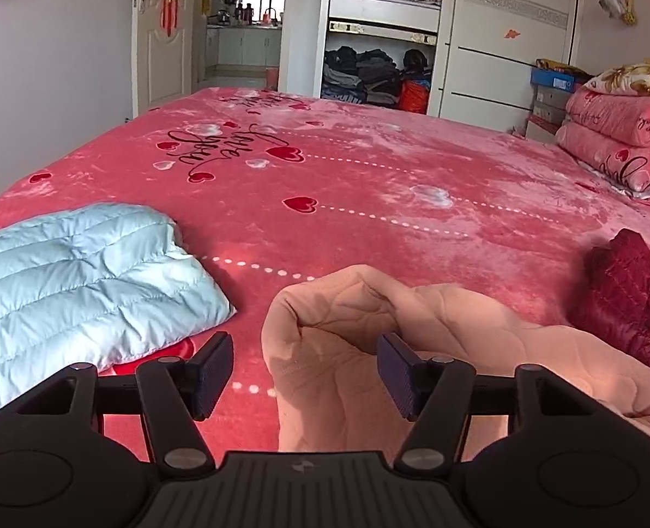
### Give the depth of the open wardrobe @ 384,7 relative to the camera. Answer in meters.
1.99

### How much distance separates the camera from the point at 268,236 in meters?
0.49

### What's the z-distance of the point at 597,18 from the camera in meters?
1.60

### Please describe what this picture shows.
A black robot gripper is in front of a bed with a red, heart-patterned cover, on which lie light blue, peach and dark red quilted items, with an open wardrobe of clothes and a doorway behind.

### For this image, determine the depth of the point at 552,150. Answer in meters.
1.20

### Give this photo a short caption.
Gripper facing a bed in a bedroom

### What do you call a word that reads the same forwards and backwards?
A palindrome

